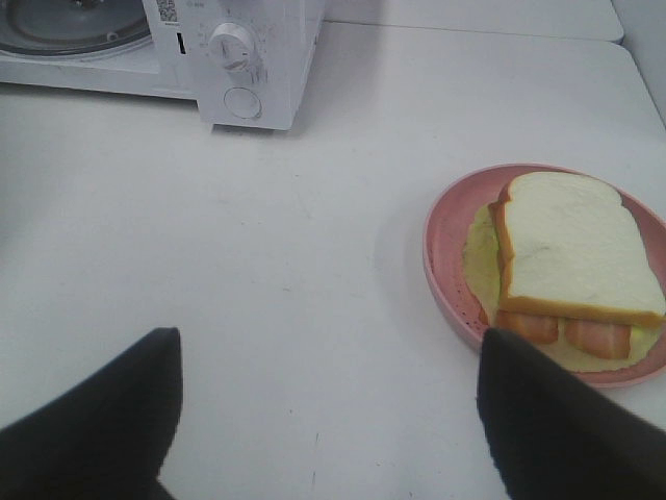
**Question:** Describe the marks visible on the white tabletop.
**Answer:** The tabletop has small dark specks and faint scuffs scattered across it.

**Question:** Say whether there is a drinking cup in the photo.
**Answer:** No, there is no drinking cup in view.

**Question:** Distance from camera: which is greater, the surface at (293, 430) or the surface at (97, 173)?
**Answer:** surface at (97, 173)

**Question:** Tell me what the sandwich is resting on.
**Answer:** A round pink plate.

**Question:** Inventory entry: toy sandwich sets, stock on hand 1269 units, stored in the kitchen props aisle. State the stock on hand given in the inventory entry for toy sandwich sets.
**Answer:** The stock on hand is 1269 units.

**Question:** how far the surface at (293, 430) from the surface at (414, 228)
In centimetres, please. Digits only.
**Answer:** 20.5

